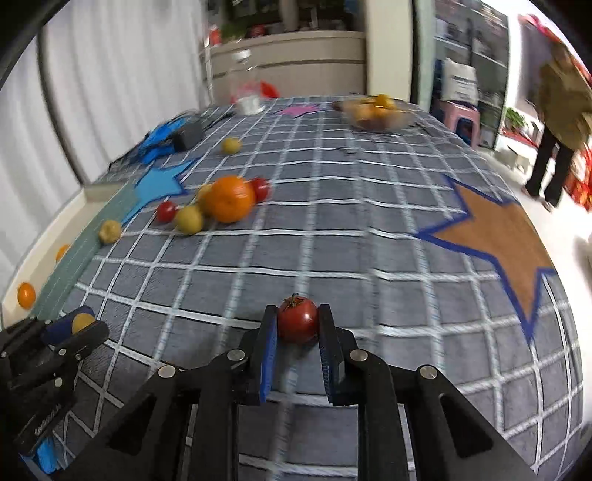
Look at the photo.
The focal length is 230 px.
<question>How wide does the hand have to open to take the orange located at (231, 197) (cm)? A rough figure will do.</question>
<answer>approximately 4 centimeters</answer>
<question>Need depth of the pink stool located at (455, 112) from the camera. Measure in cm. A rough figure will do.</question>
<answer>approximately 104 centimeters</answer>
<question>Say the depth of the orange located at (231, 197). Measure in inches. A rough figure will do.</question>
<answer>approximately 7 inches</answer>
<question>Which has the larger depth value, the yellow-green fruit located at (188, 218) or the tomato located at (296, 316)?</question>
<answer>the yellow-green fruit</answer>
